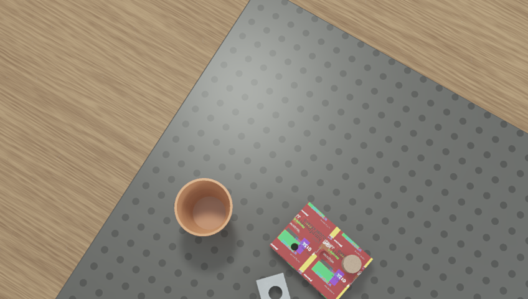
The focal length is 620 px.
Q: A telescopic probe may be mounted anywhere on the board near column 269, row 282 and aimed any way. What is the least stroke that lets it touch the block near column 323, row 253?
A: 1.5 centimeters
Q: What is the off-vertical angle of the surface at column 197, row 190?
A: 8°
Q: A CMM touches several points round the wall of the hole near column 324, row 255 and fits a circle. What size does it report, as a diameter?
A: 1.4 centimeters
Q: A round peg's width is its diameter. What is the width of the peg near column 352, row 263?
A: 2.4 centimeters
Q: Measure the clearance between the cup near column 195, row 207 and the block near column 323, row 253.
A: 6.8 centimeters
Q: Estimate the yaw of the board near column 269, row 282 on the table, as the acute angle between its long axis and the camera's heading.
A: 13°
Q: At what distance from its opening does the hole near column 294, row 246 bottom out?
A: 2.2 centimeters
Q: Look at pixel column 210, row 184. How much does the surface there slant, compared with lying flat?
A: 81°
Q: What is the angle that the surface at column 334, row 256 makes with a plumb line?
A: 90°
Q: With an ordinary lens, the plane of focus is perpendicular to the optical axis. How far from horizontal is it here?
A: 12°
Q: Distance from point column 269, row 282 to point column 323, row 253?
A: 8.6 centimeters
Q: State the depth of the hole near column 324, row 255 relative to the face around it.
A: 0.4 centimeters
